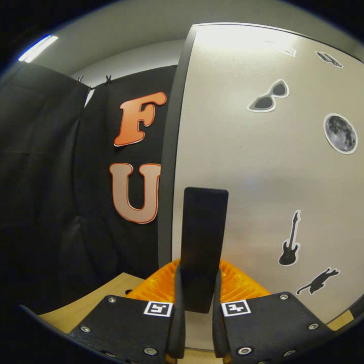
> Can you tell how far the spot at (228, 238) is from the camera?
5.6 inches
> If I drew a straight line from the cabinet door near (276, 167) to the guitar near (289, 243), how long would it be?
3.4 inches
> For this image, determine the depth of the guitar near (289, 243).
4.8 inches
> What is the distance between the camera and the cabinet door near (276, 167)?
5.2 inches
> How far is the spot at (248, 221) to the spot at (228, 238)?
1.1 inches
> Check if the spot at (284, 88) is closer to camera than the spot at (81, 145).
yes
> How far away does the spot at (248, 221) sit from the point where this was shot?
5.5 inches
